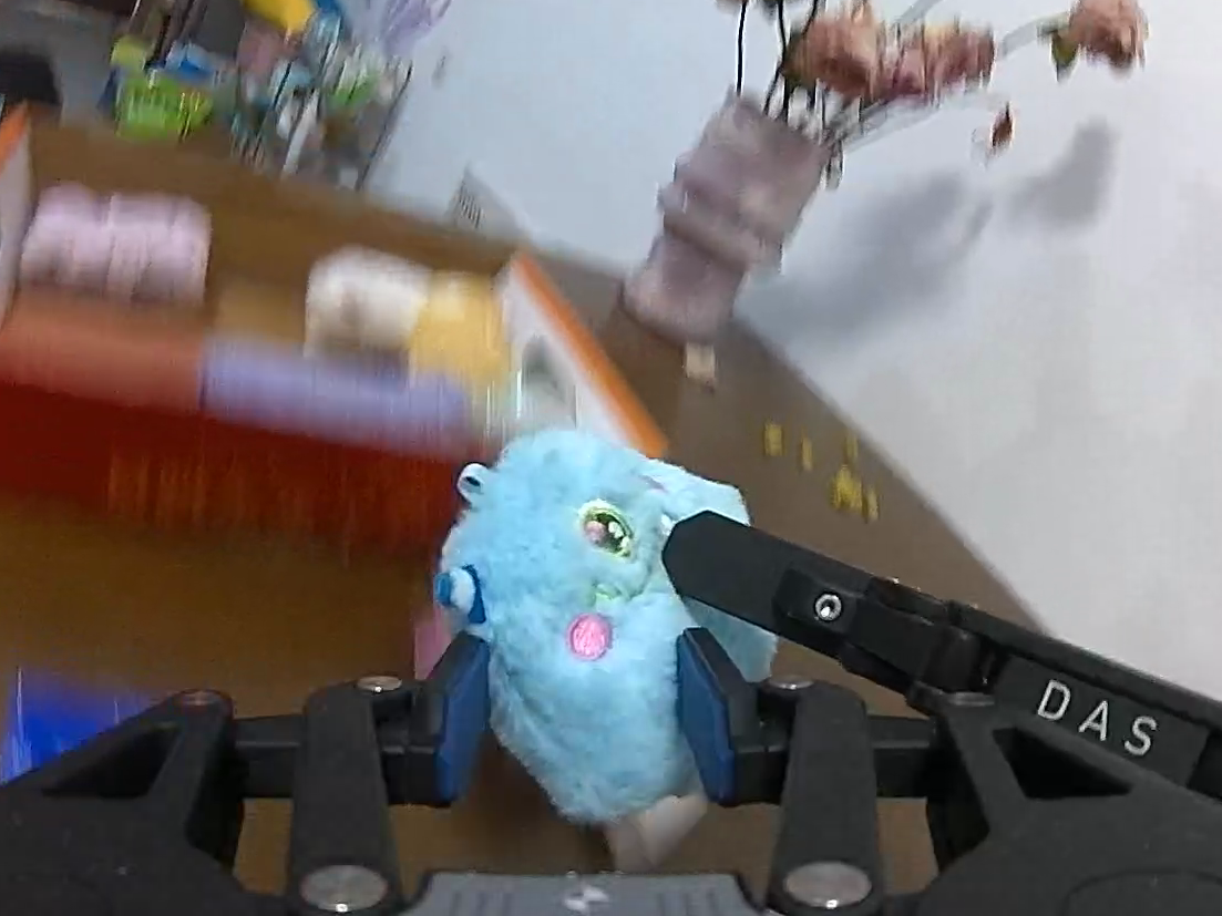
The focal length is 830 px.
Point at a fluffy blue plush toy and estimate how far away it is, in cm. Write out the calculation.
Location: (552, 572)
Opposite edges: (542, 433), (692, 792)
Apparent span = sqrt((692 - 542)^2 + (792 - 433)^2) = 389 px
Physical span: about 7.9 cm
Depth = focal length * physical span / apparent span = 830 * 7.9 / 389 = 16.9 cm
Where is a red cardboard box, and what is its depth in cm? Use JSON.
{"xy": [23, 391], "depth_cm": 22.1}
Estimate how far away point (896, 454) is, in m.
0.84
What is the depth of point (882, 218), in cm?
87.5
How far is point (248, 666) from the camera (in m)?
0.26
